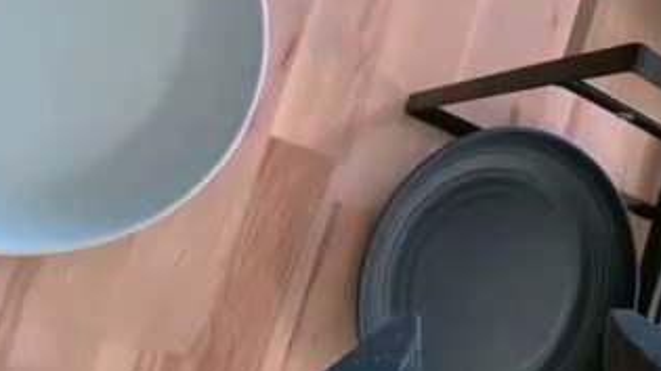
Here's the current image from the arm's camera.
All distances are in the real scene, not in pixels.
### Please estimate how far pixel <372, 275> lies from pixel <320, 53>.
12 centimeters

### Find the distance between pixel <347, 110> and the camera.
38 centimeters

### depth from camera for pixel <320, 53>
37 centimeters

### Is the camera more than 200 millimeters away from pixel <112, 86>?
yep

